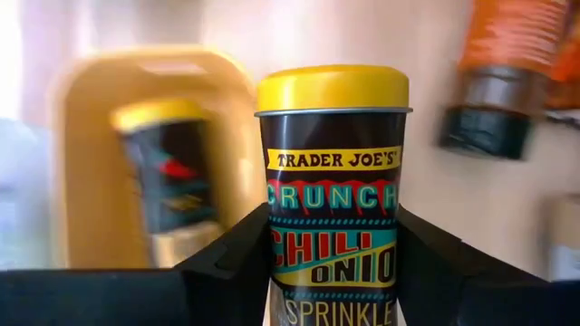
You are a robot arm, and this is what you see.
**Question:** Give me the range from the camera to point [542, 235].
A: 5.1 cm
B: 17.9 cm
C: 9.5 cm
D: 33.7 cm
**Answer:** B

**Question:** State how much farther from the camera point [445, 129] is than point [285, 244].
A: 16.3 cm
B: 8.0 cm
**Answer:** B

**Question:** Can you tell if point [357, 283] is closer to the camera than point [558, 252]?
A: No
B: Yes
**Answer:** B

**Question:** Give the depth of point [368, 231] relative to the camera.
A: 7.8 cm
B: 5.3 cm
C: 3.7 cm
**Answer:** A

**Question:** Tell me how far into the scene point [236, 52] sits, measured from the camera.
A: 10.3 cm
B: 19.6 cm
C: 37.1 cm
**Answer:** B

